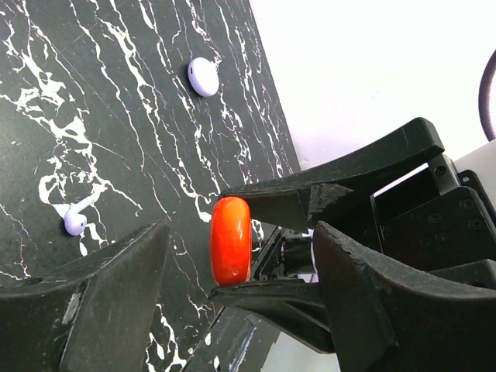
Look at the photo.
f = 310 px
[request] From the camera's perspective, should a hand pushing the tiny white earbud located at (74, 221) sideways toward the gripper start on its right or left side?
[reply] left
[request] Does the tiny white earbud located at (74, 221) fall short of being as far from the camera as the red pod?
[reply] no
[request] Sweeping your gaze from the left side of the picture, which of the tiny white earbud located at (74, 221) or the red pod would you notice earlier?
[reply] the tiny white earbud
